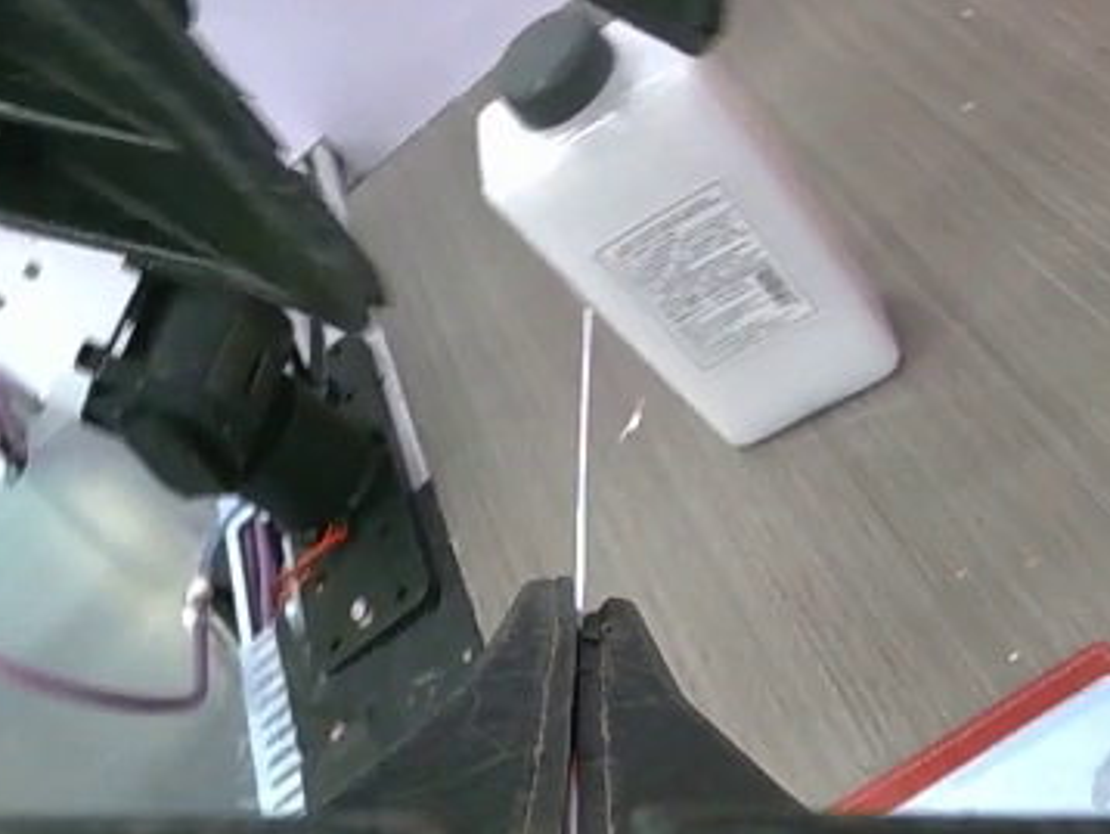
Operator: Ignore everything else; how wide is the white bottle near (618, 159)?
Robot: Probably around 2.9 inches.
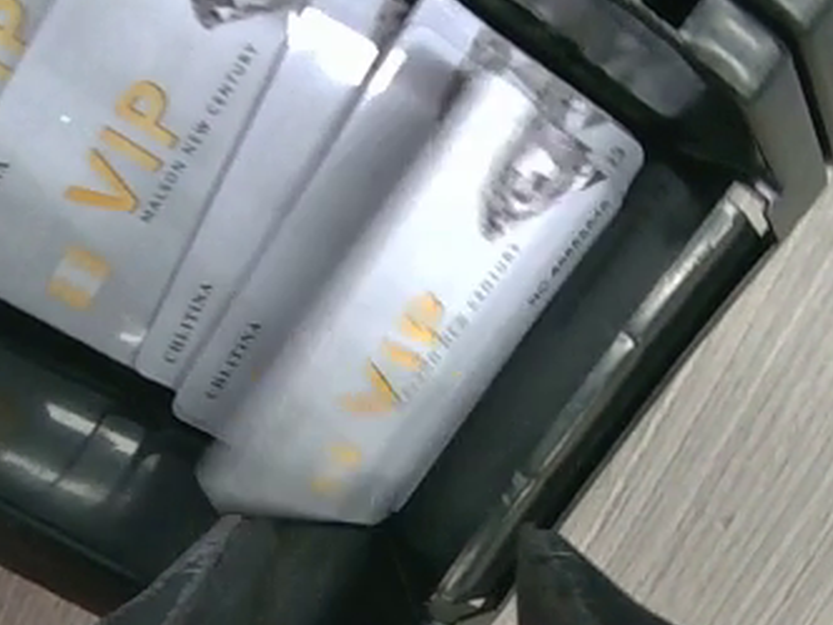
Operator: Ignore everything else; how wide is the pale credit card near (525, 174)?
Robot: Probably around 1.5 inches.
